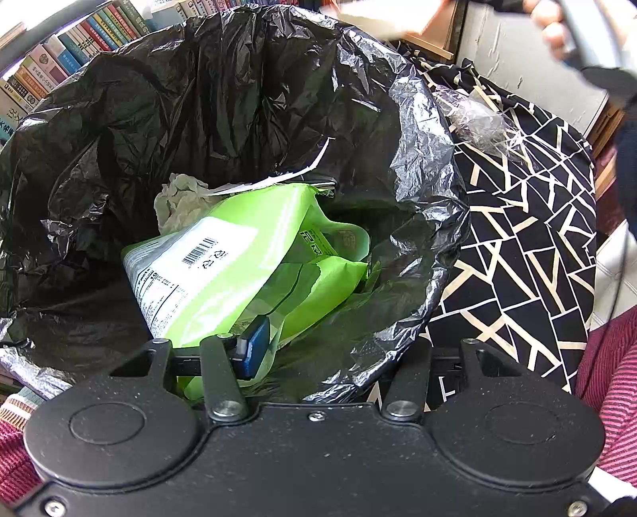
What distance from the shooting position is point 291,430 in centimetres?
5.9

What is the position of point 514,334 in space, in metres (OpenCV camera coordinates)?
(0.230, 0.085, 0.318)

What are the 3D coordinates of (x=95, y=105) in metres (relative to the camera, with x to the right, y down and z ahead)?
(-0.209, -0.144, 0.206)

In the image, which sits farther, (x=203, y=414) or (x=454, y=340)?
(x=454, y=340)

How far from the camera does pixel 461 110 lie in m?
0.421

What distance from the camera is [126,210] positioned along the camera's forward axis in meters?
0.272

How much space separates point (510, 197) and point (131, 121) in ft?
1.641

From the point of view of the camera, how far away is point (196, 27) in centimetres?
21.0

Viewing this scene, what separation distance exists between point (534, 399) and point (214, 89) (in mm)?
324

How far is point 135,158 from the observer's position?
0.267 metres

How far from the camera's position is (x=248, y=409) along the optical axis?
0.067m

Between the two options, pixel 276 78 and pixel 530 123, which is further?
pixel 530 123

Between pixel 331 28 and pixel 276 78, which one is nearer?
pixel 331 28

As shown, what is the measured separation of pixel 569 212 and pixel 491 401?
0.505 m

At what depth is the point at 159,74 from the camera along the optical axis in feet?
0.757

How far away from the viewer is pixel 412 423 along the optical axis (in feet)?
0.197

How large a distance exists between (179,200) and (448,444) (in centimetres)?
32.6

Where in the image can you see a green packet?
(246, 255)

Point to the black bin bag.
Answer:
(418, 167)
